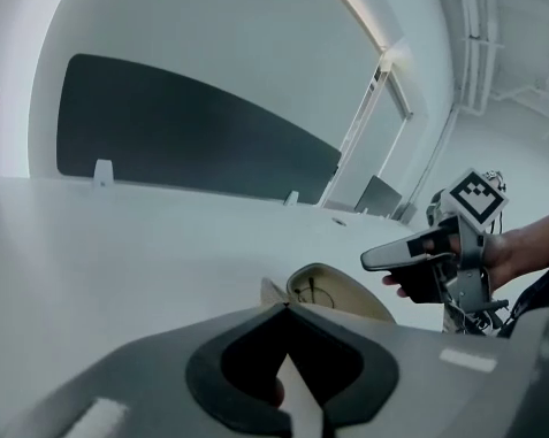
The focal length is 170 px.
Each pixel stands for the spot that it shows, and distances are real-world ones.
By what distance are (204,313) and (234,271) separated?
0.078 metres

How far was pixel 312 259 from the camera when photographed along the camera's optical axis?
0.346 meters

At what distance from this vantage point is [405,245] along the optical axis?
0.555 feet

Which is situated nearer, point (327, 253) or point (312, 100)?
point (327, 253)

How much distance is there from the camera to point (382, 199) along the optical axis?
100.3 centimetres

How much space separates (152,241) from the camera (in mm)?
229

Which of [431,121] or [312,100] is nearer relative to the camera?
[312,100]

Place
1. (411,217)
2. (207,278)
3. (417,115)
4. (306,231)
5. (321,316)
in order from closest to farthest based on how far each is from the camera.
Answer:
(321,316)
(207,278)
(306,231)
(417,115)
(411,217)

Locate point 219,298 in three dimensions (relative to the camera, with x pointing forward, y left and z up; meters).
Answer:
(0.200, 0.069, -0.098)

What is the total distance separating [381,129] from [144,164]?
123.0cm

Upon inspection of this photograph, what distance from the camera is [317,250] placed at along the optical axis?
384 millimetres

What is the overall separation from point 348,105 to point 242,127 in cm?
60.0

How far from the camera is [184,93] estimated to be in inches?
11.07

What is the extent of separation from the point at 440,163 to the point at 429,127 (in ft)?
1.649

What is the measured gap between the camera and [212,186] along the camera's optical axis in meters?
0.437

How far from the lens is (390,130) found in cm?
97.5

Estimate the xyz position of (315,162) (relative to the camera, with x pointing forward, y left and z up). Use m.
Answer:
(0.561, -0.139, 0.192)
